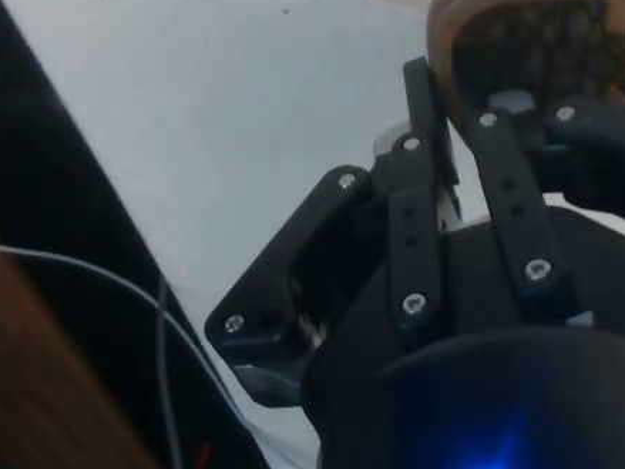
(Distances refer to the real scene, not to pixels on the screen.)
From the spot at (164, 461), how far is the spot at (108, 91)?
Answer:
~28.1 inches
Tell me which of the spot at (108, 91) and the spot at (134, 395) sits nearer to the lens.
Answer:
the spot at (108, 91)
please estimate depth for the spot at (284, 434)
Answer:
~34.6 inches
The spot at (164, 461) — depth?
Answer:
~45.8 inches
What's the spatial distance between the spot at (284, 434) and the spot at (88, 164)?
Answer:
~14.4 inches
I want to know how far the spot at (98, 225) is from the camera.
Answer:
~30.6 inches
